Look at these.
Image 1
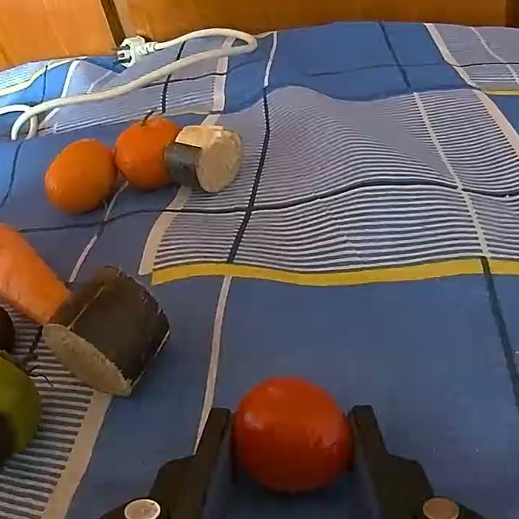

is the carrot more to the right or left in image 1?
left
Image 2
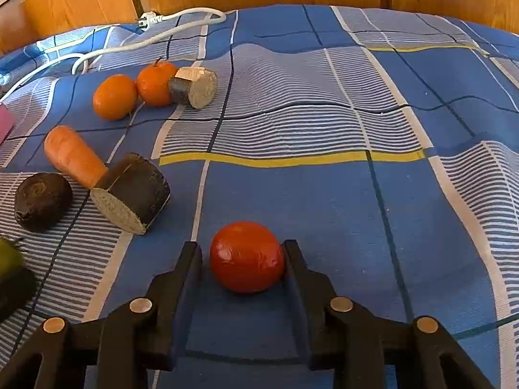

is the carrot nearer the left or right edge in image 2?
left
